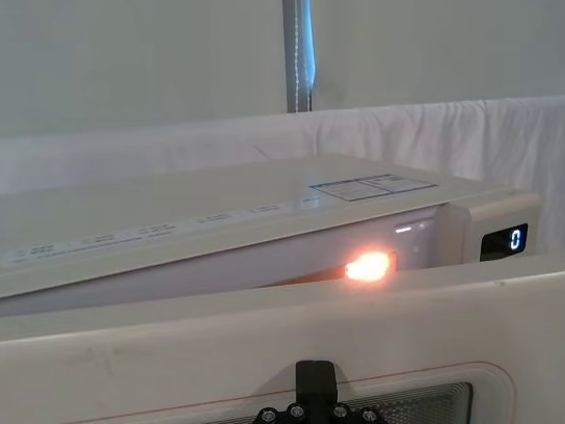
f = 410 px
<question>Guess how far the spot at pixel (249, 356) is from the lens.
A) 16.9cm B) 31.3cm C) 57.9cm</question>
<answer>A</answer>
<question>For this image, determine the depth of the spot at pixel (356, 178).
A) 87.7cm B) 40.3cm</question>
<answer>B</answer>
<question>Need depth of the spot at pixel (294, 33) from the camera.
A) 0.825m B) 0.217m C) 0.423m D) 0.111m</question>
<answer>A</answer>
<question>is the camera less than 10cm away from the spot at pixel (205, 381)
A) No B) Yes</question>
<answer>A</answer>
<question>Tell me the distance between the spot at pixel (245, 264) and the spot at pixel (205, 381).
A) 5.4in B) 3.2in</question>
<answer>B</answer>
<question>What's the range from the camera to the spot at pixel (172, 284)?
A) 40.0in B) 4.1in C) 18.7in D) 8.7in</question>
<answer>D</answer>
